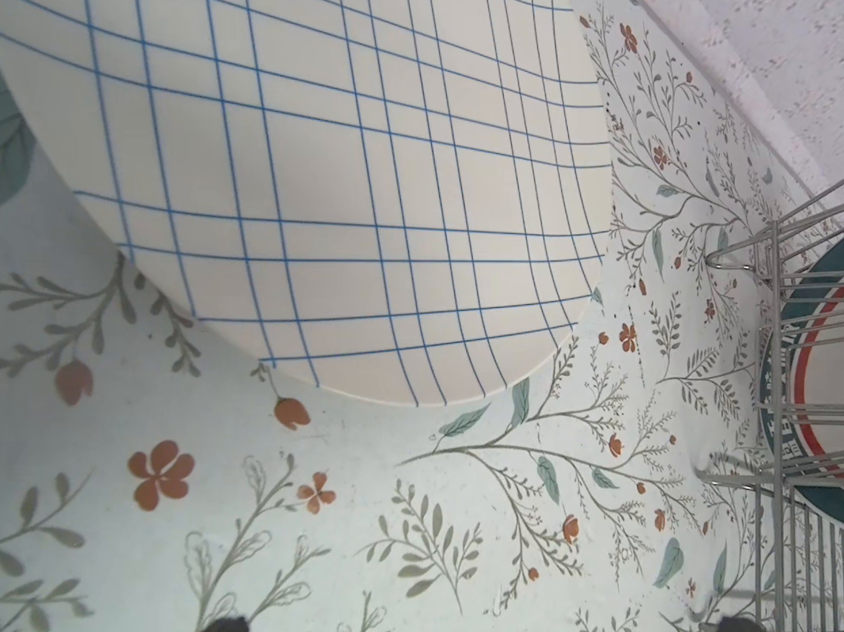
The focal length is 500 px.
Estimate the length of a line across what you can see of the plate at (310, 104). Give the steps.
Real size ≈ 23.5 cm
Edges: (52, 163), (610, 163)
Size in pixels = 610 - 52 = 558 px
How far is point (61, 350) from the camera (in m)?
0.127
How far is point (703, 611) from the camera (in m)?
0.303
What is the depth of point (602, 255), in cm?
25.7
